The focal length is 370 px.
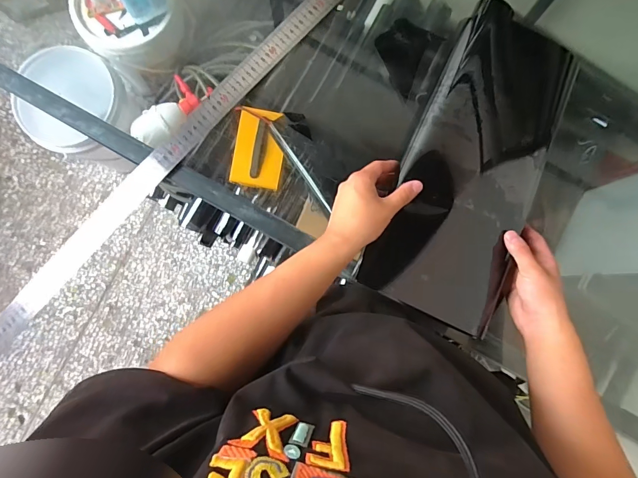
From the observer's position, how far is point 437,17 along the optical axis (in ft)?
3.708

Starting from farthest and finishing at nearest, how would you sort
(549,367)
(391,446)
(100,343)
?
(100,343) → (549,367) → (391,446)

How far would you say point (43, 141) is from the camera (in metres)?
1.066

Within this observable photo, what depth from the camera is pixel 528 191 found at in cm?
46.1

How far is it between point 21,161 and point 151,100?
1.802ft

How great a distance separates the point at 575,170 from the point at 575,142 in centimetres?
8.8

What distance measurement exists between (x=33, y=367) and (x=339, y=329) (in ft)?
4.781

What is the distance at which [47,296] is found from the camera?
21.25 inches

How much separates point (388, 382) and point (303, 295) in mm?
122

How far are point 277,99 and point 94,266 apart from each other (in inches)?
34.72

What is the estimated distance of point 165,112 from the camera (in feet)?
3.602

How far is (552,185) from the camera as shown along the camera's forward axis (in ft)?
4.013

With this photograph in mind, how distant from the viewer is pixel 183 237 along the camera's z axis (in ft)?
4.455

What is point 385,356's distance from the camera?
12.51 inches

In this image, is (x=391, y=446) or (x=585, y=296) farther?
(x=585, y=296)

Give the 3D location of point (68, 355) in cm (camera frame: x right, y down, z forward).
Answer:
(-89.8, 42.0, 132.8)

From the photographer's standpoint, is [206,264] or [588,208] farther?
[206,264]

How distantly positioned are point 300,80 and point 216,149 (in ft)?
1.147

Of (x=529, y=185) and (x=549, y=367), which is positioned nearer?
(x=549, y=367)

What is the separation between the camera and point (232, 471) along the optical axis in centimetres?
19.1

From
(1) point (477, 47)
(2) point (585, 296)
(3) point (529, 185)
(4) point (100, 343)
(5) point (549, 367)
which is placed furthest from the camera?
(4) point (100, 343)

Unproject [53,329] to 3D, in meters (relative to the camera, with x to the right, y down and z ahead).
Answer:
(-0.948, 0.325, 1.323)

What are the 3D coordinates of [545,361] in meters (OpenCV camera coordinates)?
(0.244, 0.132, 0.399)
